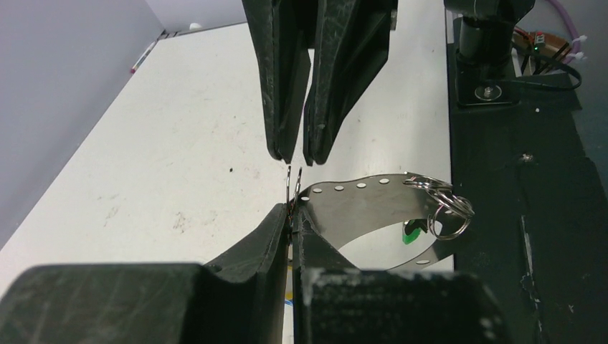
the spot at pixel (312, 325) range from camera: 3 centimetres
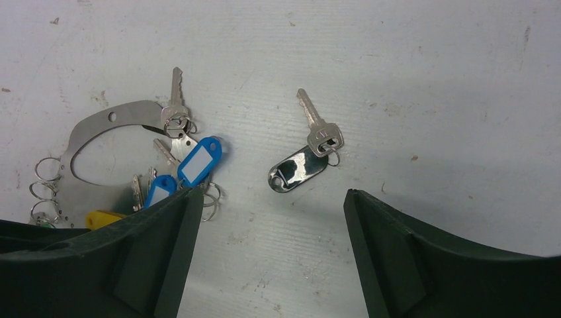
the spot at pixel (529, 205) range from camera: 18 centimetres
